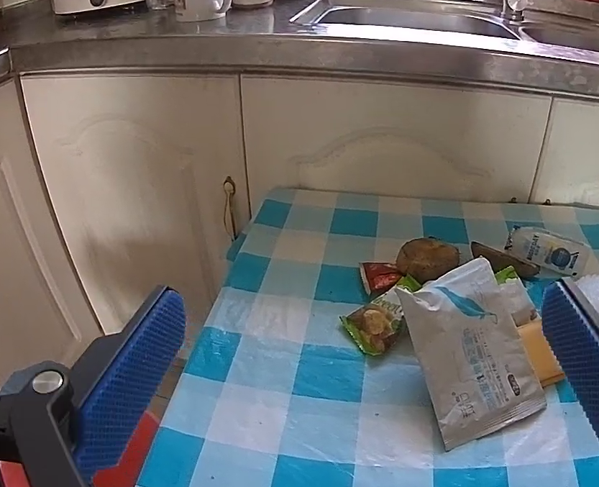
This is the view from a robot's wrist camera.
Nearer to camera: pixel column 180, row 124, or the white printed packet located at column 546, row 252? I'd say the white printed packet located at column 546, row 252.
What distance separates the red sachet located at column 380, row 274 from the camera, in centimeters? The red sachet located at column 380, row 274 sits about 44.2 cm away.
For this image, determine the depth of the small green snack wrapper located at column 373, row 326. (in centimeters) 38.5 cm or so.
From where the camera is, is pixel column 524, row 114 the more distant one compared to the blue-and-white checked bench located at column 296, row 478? Yes
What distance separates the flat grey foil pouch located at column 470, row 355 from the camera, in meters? About 0.327 m.
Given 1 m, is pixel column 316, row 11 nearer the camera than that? Yes
